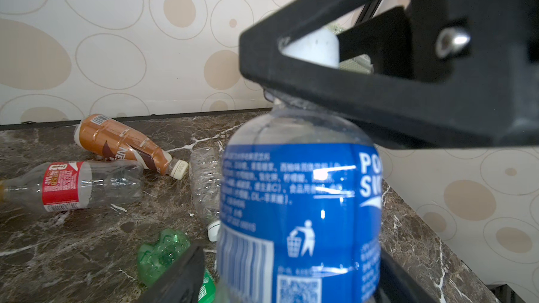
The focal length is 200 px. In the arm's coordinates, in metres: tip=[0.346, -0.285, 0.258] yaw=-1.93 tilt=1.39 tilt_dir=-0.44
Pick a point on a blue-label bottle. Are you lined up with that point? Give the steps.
Blue-label bottle: at (298, 211)
Where the gripper would land, going straight down: (283, 258)
Error right in the image ≈ -0.014 m, after correcting for the viewing angle (in raw pixels, the point is right of the landing spot)
Error up in the image ≈ -0.009 m, after correcting for the viewing angle (in raw pixels, the point is above the landing spot)
Image right, in the arm's axes = (cos(yaw), sin(yaw)) = (cos(-1.93), sin(-1.93)) = (-0.352, -0.936)
Image up, in the arm's axes = (-sin(yaw), cos(yaw)) = (0.936, -0.352)
Move = error right × image right + error up × image up = -0.014 × (-0.352, -0.936) + (-0.009) × (0.936, -0.352) = (-0.003, 0.016) m
Target = tip + move = (0.346, -0.285) + (-0.003, 0.016) = (0.343, -0.269) m
Distance to move = √((-0.003)² + 0.016²) = 0.016 m
Lined up (within 0.02 m)? 0.016 < 0.02, so yes
